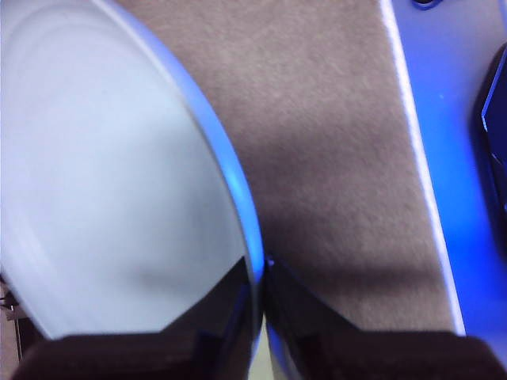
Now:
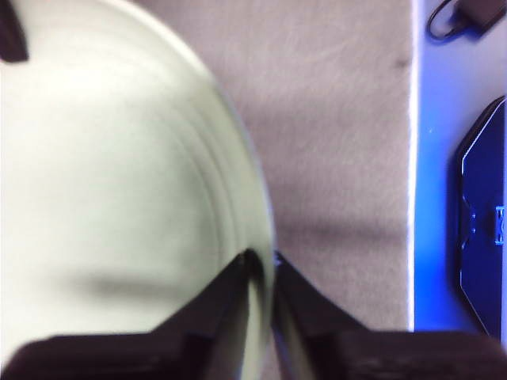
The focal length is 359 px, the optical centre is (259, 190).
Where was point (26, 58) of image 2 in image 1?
out of view
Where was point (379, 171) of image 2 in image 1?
[366, 100]
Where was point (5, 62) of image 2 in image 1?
out of view
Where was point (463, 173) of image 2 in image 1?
[486, 130]
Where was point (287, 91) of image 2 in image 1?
[251, 45]
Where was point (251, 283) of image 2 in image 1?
moved
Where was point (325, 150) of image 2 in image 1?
[303, 95]
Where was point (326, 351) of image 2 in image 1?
on the gripper
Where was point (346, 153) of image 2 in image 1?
[326, 92]
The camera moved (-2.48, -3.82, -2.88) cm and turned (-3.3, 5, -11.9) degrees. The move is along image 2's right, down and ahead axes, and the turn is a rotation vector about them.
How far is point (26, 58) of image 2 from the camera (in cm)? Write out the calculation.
Match in image 1: out of view, so can't triangulate
Depth by eye ≈ 15.3 cm
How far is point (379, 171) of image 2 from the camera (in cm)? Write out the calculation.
Match in image 1: (366, 100)
Lens distortion: small
With the camera's turn undone = (366, 100) rotated by (3.3, -5, 11.9) degrees = (352, 101)
Disparity in y = 101 − 171 = -70 px
Pixels from centre = 101 − 190 = -89 px
Depth = (focal length × move down − pixels from centre × move ahead) / disparity = (359 × (-3.82) − (-89) × (-2.88)) / (-70) = (-1371.38 − 256.32) / (-70) = -1627.7 / (-70) = 23.3 cm
